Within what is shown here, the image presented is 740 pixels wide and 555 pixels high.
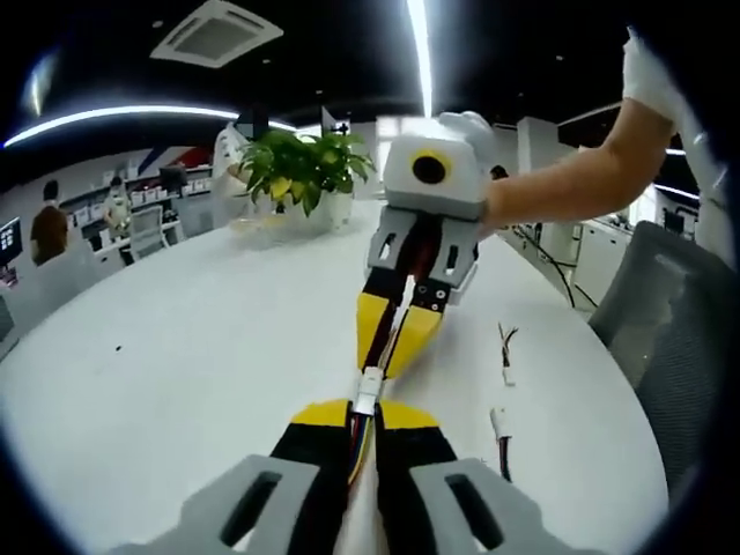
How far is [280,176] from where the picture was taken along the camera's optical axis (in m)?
0.526

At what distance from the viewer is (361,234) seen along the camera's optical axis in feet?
2.156

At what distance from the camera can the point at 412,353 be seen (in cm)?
13.9

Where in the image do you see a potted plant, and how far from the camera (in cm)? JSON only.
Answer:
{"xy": [303, 174], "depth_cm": 54.3}

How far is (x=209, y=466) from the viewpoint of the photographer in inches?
3.87

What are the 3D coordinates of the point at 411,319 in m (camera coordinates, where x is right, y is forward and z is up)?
(0.026, 0.146, -0.019)

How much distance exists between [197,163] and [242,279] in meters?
5.940

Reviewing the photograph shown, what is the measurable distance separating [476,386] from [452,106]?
5.508m

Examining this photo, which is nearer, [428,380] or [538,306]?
[428,380]

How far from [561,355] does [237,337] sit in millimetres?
339

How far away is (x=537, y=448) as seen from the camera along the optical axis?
105 mm

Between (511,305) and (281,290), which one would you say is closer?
(511,305)

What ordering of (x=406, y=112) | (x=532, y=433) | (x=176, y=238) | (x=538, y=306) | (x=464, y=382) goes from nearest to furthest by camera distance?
(x=532, y=433) → (x=464, y=382) → (x=538, y=306) → (x=176, y=238) → (x=406, y=112)

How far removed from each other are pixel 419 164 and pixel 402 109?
566.2 cm

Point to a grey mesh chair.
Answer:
(682,335)

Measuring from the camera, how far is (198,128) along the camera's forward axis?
11.143 ft

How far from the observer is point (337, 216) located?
0.633 meters

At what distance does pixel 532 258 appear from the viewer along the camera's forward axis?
2.881 m

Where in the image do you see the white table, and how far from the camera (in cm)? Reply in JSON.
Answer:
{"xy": [174, 347], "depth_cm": 20.6}

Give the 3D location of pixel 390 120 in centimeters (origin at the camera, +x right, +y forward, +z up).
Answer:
(52.1, 461.1, 379.5)
